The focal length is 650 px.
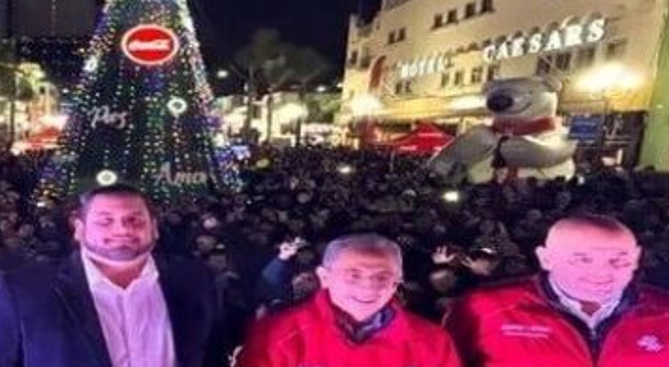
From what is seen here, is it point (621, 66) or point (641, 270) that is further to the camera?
point (621, 66)

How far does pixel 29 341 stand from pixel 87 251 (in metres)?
0.37

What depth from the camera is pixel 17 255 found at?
238 inches

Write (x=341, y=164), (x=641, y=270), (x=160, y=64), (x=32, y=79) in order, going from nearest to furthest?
(x=641, y=270), (x=160, y=64), (x=341, y=164), (x=32, y=79)

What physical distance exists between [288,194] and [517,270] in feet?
17.0

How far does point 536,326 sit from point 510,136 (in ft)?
44.8

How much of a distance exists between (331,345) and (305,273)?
10.2ft

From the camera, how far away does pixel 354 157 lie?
2322 centimetres

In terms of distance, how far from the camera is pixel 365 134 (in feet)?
157

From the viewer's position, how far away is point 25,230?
6.74 metres

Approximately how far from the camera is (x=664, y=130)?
25395 mm

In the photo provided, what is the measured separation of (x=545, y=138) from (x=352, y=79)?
1535 inches

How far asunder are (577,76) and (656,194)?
55.6 ft

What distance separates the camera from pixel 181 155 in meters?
10.6

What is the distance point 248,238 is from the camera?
788 cm

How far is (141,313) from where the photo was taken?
91.1 inches

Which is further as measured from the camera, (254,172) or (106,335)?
(254,172)

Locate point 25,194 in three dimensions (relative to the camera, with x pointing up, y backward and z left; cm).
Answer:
(-21, -1107, 564)

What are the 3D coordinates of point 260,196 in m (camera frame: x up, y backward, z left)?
(-0.23, -11.30, 1.34)

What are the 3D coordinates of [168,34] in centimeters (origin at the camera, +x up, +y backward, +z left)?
(242, -1021, 272)

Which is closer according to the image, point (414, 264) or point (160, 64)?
point (414, 264)

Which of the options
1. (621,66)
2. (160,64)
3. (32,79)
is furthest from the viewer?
(32,79)

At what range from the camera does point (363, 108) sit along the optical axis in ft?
158
